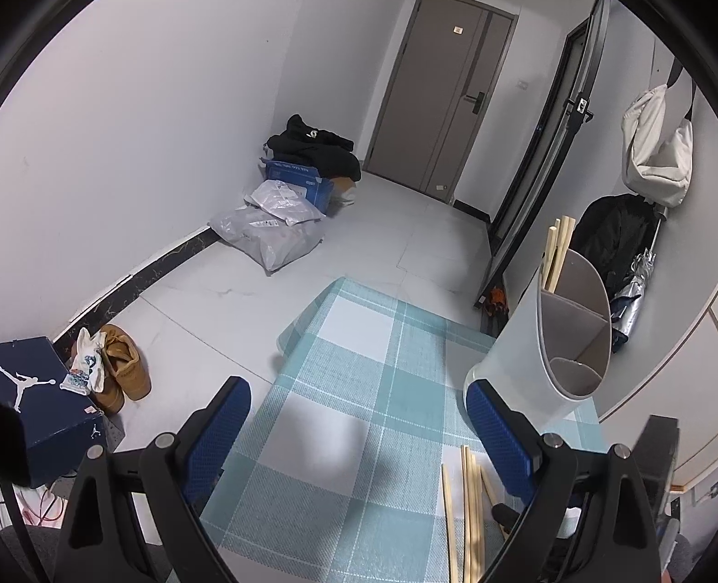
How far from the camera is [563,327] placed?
0.205m

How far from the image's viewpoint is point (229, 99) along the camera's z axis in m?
0.757

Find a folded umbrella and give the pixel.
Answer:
(636, 287)

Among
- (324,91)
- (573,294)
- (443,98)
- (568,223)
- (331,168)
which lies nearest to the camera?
(568,223)

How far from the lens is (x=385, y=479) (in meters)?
0.186

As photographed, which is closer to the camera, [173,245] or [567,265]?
[567,265]

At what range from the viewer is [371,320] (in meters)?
0.326

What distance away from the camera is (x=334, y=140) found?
4.107 feet

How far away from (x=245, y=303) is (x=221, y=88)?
76.1 cm

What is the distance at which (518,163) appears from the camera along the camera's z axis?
1942mm

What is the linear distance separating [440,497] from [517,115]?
2568 millimetres

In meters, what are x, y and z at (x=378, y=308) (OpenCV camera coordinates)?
(0.024, 0.021, 0.346)

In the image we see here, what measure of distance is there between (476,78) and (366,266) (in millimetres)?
1967

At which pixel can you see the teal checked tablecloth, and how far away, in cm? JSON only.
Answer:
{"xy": [356, 341], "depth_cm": 29.3}

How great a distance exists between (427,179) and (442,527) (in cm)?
255.7

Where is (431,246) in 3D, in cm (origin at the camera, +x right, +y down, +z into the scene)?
(41.3, -26.0, 155.8)

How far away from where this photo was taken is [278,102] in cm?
102.4

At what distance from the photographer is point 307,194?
4.045ft

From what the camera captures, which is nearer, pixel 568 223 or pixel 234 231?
pixel 568 223

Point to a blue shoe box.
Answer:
[31,397]
